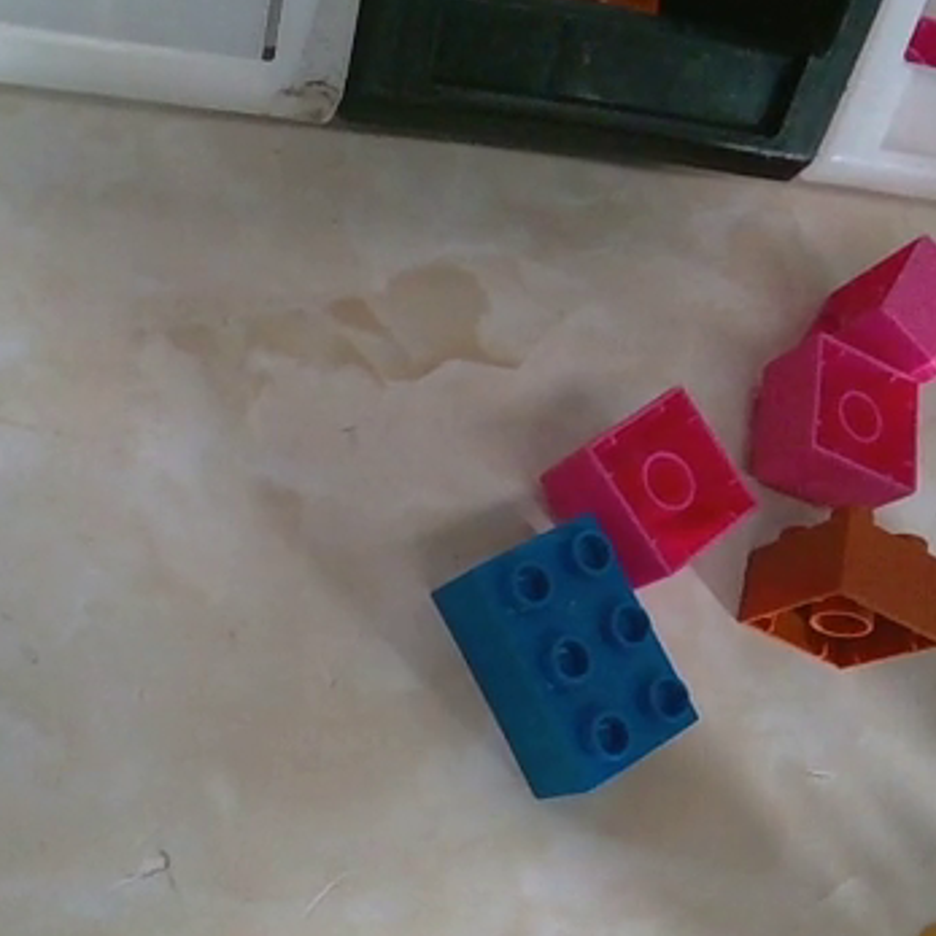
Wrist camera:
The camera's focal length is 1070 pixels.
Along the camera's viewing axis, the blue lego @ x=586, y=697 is 0.203 metres out.
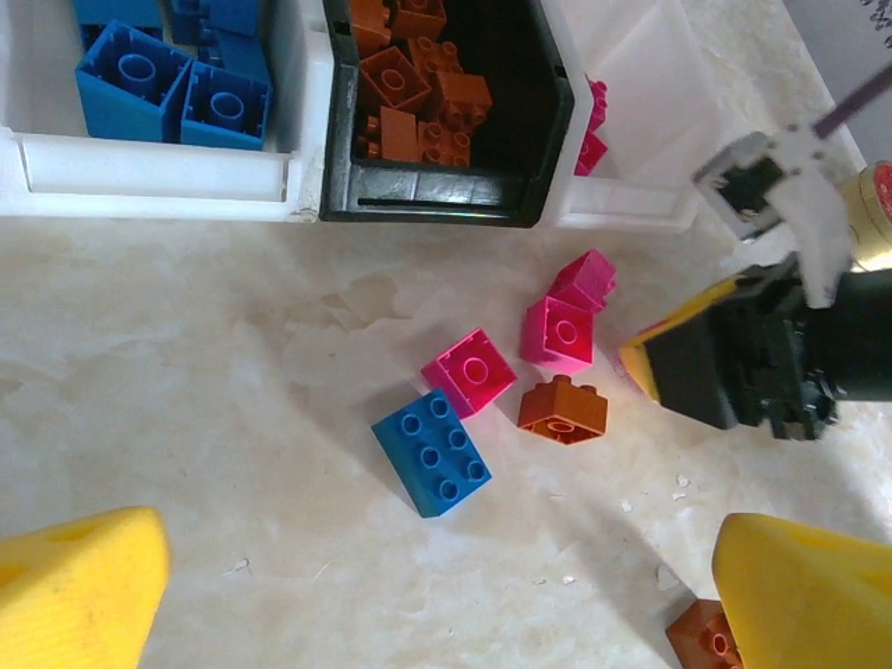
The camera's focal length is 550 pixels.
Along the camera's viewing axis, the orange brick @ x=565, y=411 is 0.261 metres out.
